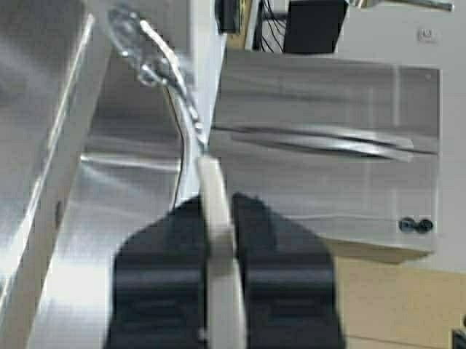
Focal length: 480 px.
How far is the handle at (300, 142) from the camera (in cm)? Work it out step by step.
Actual span ≈ 68.9 cm
Edge pixels: (231, 136), (412, 154)
Span in the image = sqrt((412 - 231)^2 + (154 - 136)^2) = 182 px
Distance from the camera = focal length * actual span / span in the image = 480 * 68.9 / 182 = 181.7 cm
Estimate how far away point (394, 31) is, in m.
2.49
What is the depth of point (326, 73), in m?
1.95
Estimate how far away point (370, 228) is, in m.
1.76
